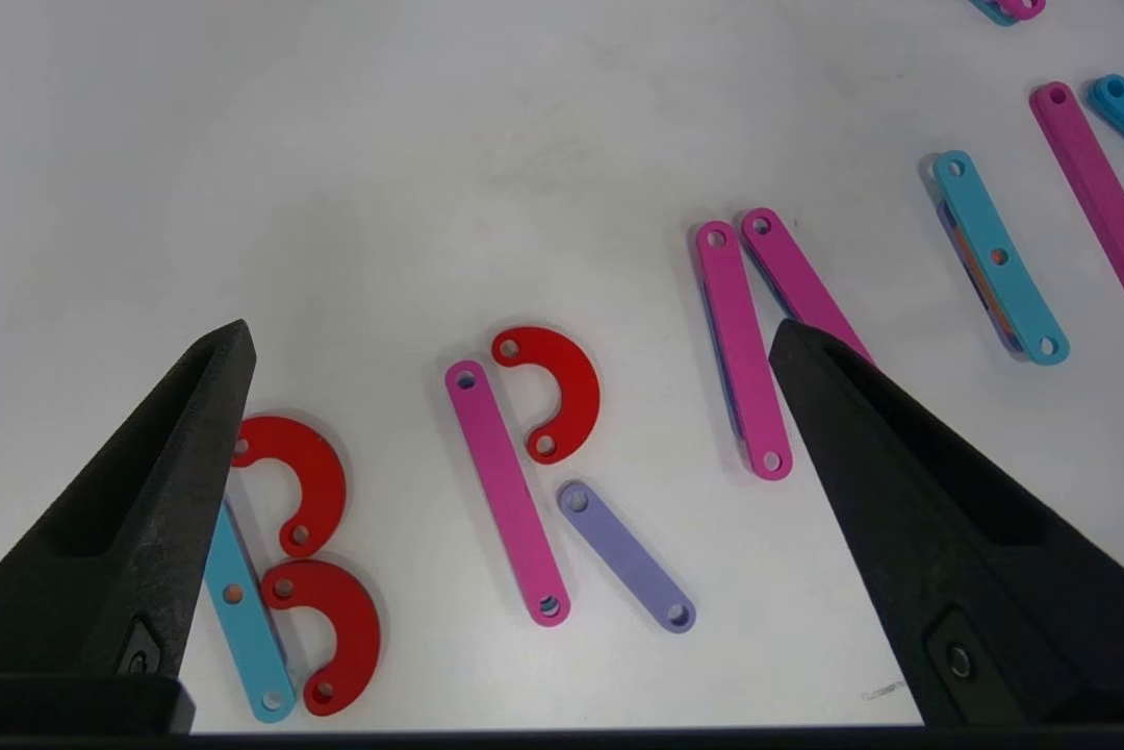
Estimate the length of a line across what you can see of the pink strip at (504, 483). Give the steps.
Actual size ≈ 13.1 cm
Edge pixels: (460, 361), (555, 624)
Size in the image = √((555 − 460)² + (624 − 361)²) = 280 px
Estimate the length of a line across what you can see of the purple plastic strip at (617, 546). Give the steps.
Actual size ≈ 9.1 cm
Edge pixels: (563, 485), (689, 628)
Size in the image = √((689 − 563)² + (628 − 485)²) = 191 px
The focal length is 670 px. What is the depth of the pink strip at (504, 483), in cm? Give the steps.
Distance = focal length × actual size / size in the image = 670 × 13.1 / 280 = 31.3 cm
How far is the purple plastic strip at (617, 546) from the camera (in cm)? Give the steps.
Distance = focal length × actual size / size in the image = 670 × 9.1 / 191 = 31.9 cm
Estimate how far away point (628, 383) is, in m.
0.335
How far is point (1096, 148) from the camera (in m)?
0.352
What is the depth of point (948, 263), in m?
0.348
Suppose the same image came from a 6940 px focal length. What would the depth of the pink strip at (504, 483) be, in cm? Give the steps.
Distance = focal length × actual size / size in the image = 6940 × 13.1 / 280 = 324.7 cm
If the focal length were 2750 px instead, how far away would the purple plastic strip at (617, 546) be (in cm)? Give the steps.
Distance = focal length × actual size / size in the image = 2750 × 9.1 / 191 = 131.0 cm
